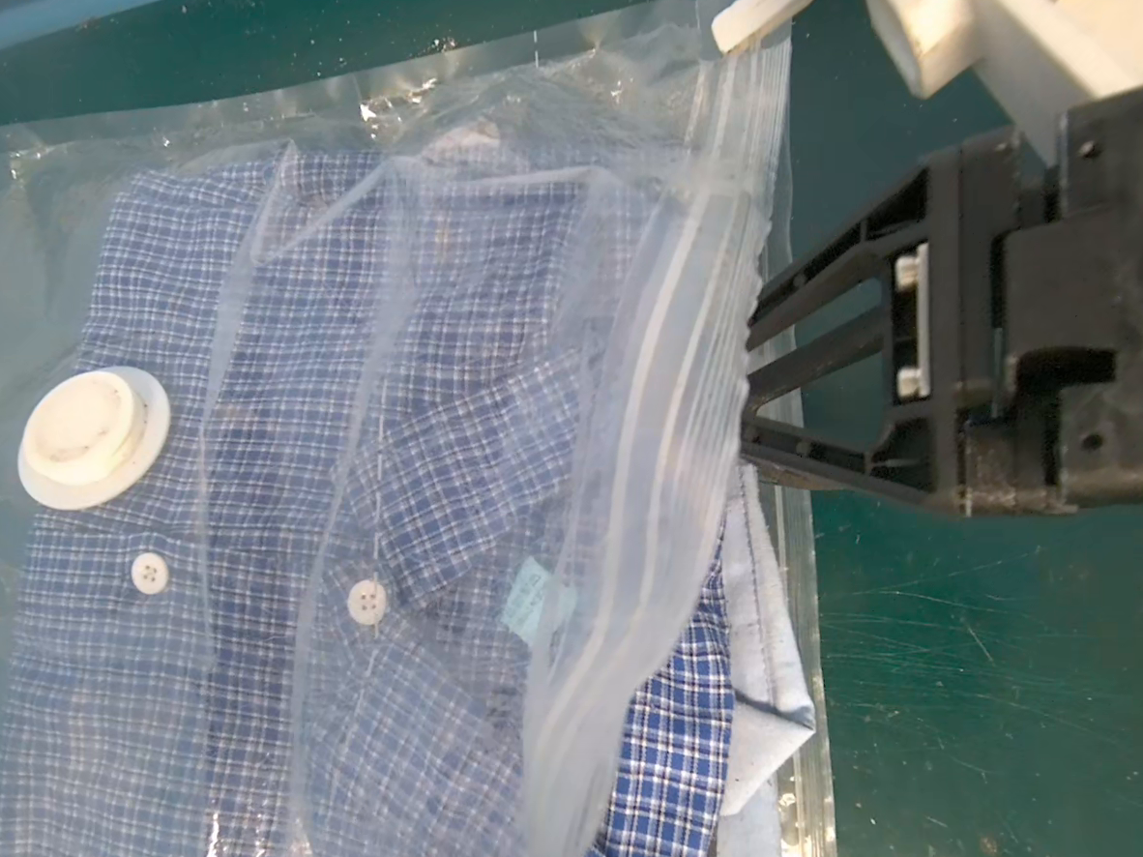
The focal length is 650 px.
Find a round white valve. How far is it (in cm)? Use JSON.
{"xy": [97, 424], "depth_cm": 22.6}
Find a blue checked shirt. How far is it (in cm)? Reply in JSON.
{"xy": [258, 843], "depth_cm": 20.4}
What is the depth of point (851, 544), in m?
0.242
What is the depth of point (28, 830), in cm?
21.9
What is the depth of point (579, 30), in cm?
28.7
